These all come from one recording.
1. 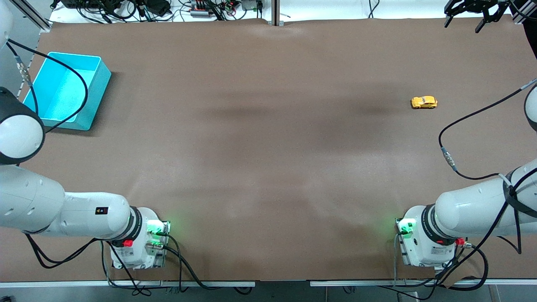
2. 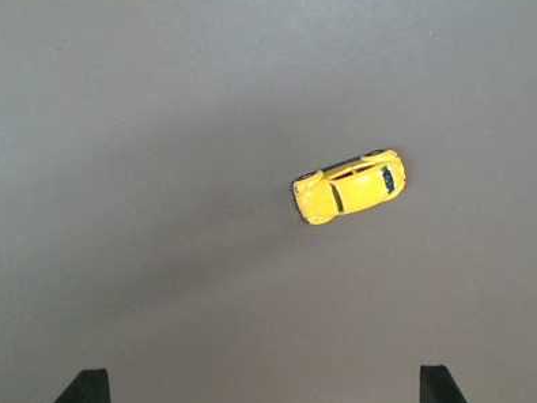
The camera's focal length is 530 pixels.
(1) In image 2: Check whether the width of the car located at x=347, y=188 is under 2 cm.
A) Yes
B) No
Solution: B)
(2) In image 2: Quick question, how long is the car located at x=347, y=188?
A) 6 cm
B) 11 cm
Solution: B)
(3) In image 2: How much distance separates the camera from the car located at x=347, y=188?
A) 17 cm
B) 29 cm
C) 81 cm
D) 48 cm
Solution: D)
